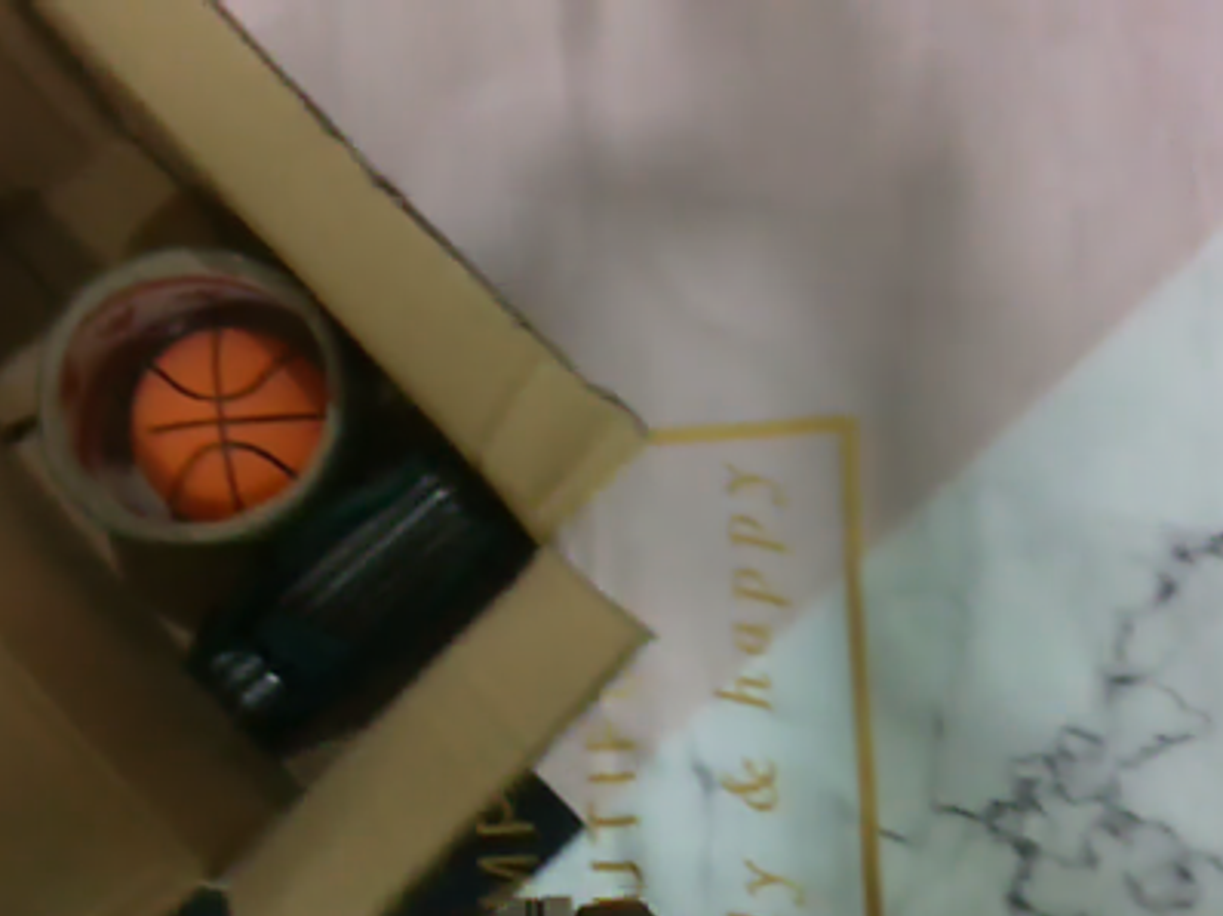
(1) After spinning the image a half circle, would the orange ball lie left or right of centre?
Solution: right
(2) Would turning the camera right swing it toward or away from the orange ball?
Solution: away from
